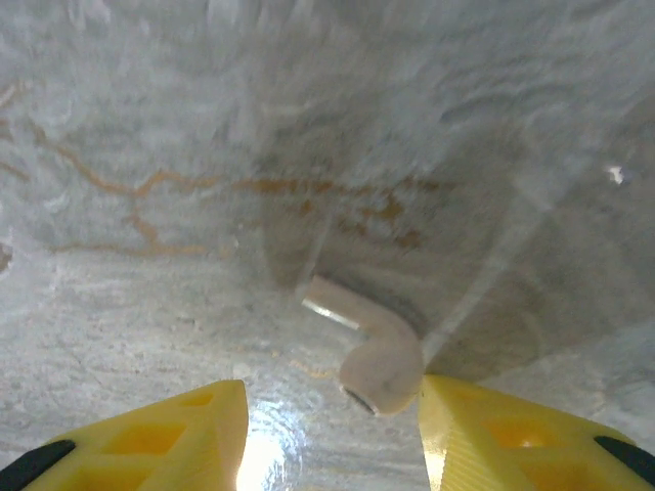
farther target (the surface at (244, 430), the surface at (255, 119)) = surface at (244, 430)
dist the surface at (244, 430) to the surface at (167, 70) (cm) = 8
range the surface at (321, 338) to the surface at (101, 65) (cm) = 7
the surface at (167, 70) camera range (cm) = 6
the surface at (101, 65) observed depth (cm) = 6
